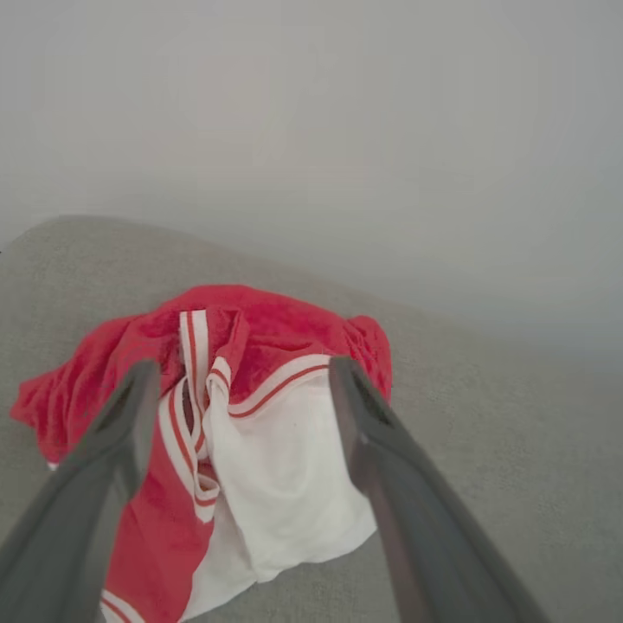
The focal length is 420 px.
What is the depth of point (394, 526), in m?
0.065
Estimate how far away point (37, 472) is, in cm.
25.6
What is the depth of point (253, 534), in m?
0.208
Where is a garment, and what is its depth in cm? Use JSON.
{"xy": [247, 507], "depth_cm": 20.6}
